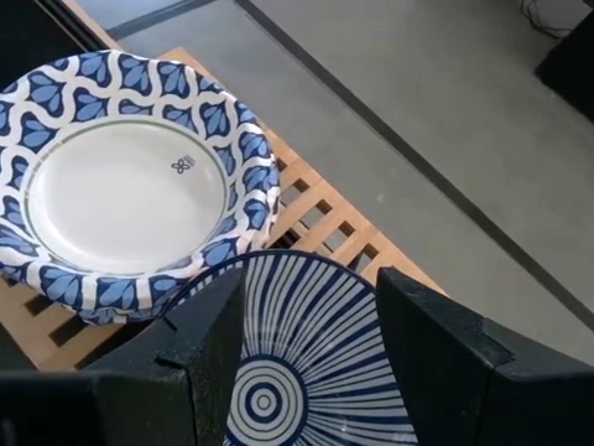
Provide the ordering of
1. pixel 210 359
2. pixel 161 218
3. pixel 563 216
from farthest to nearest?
pixel 563 216
pixel 161 218
pixel 210 359

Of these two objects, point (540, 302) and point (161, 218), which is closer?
point (161, 218)

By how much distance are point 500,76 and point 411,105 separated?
25.52 inches

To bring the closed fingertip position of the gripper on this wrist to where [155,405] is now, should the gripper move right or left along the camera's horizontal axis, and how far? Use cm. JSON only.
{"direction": "left", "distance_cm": 2.4}

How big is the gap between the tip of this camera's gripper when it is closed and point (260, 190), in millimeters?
155

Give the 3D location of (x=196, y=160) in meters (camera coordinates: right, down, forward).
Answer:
(-0.078, -0.048, 0.307)

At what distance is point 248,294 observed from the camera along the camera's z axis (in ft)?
0.585

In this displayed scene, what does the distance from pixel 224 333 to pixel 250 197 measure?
0.180 metres

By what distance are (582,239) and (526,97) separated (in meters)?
0.821

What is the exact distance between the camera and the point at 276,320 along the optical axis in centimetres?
18.7

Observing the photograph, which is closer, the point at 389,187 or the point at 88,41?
the point at 88,41

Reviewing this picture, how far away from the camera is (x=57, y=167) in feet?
0.918

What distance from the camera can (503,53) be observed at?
2270mm

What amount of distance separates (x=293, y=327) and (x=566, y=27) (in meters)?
2.958

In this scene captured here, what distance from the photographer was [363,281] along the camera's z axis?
183 mm

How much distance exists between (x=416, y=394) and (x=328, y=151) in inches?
64.79

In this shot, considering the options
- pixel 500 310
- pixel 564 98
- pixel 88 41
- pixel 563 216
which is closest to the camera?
pixel 88 41

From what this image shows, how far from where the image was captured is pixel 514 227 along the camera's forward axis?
5.704ft

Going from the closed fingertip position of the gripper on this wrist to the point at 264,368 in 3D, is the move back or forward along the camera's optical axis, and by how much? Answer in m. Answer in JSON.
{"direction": "forward", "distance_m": 0.082}

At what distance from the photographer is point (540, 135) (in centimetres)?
204.2

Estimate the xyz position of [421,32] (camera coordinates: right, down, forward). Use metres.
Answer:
(0.675, -1.035, 2.198)

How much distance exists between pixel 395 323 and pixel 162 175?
255mm

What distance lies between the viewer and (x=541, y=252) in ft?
5.624

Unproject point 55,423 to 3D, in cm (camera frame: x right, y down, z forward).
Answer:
(-2.1, 1.8, 3.5)

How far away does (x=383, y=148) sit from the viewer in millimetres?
1765

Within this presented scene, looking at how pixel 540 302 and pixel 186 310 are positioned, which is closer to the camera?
pixel 186 310

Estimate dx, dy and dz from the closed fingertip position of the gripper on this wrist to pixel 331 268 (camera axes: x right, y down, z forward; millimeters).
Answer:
(8, 2, 72)
